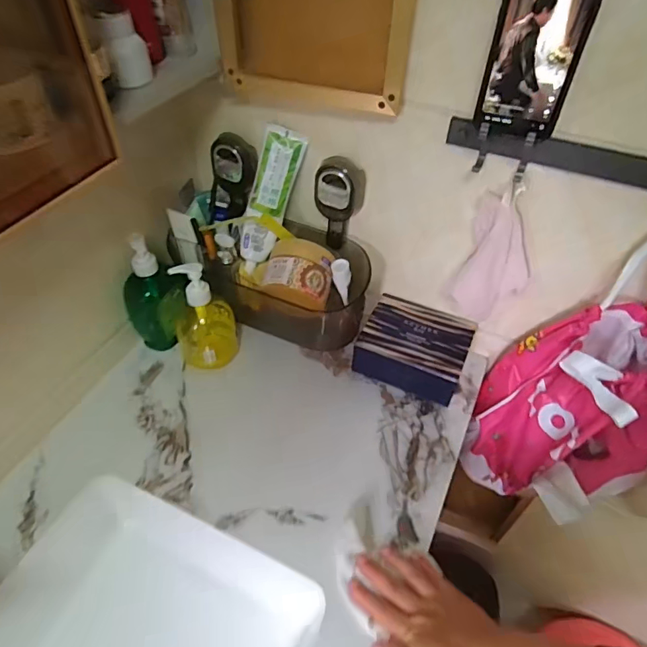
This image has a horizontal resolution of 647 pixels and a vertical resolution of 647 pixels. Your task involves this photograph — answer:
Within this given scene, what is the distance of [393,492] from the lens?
1.936ft

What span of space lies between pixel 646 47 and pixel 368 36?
9.96 inches

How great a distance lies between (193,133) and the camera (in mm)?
675

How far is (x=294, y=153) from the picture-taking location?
63.4 cm

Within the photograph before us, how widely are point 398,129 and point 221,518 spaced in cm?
50.0

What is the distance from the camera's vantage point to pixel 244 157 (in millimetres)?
670

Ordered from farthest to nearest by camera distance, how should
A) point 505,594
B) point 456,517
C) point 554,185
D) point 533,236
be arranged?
point 505,594 > point 456,517 > point 533,236 > point 554,185

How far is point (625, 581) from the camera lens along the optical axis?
1.163 m

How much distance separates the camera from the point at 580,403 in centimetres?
57.9

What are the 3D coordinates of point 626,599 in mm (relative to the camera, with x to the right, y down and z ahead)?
(743, 675, 1169)

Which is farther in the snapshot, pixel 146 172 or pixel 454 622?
pixel 146 172

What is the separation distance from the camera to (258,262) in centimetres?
70.7

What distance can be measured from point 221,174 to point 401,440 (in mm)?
459

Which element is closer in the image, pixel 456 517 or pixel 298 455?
pixel 298 455

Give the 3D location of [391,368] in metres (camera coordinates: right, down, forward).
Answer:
(0.102, 0.067, 0.708)

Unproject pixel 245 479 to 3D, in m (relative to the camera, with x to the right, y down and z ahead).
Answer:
(-0.100, 0.199, 0.610)

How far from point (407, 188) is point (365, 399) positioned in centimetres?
29.7

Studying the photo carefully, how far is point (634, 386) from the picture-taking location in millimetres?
545

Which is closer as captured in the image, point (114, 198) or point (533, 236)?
point (533, 236)

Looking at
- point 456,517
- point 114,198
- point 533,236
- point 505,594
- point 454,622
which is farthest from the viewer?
point 505,594

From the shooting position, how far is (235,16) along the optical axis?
525 millimetres

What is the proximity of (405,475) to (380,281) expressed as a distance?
0.294 meters

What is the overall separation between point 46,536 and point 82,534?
0.159ft
